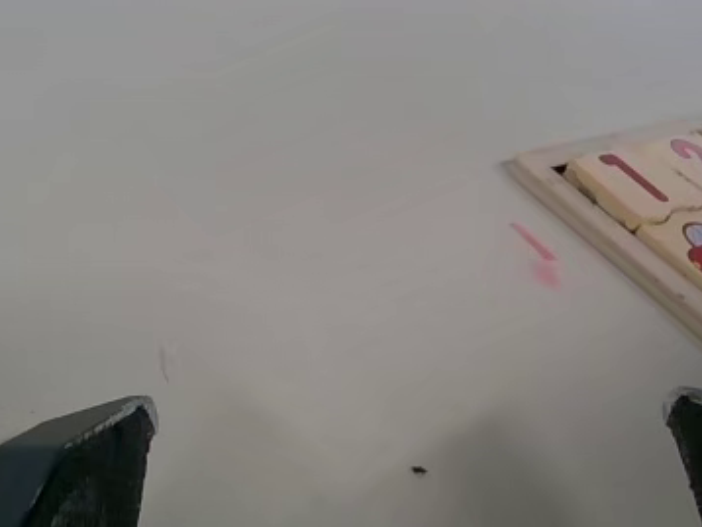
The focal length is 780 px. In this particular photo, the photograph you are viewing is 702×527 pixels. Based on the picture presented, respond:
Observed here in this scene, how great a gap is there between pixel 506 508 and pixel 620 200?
0.107m

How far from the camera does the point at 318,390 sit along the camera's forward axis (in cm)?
12.9

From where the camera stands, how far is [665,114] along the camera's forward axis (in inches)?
10.26

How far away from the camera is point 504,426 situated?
0.442 ft

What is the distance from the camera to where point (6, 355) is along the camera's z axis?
0.117m

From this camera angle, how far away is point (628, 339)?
164 millimetres

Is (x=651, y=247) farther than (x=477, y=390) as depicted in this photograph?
Yes

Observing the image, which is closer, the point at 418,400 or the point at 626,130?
the point at 418,400

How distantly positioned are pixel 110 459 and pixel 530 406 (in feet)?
0.275

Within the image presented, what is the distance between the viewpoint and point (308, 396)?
0.128 metres

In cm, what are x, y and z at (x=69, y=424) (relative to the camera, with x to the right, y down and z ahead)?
(-3.0, 1.7, 8.1)

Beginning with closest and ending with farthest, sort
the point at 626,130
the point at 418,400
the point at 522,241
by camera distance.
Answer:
the point at 418,400 < the point at 522,241 < the point at 626,130

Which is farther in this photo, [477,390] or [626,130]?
[626,130]

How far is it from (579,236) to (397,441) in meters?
0.088

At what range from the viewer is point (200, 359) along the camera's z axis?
0.127 meters

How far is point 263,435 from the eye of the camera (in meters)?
0.119

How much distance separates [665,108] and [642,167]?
58mm

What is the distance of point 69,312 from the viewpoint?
0.417 feet

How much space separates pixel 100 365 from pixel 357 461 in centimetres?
4.4

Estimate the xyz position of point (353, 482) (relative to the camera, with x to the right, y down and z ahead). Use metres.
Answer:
(0.000, 0.034, 0.117)

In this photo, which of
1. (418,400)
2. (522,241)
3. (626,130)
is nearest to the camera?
(418,400)

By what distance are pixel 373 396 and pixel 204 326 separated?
3.2 centimetres

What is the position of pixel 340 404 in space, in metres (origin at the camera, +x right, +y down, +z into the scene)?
(-0.002, 0.024, 0.128)
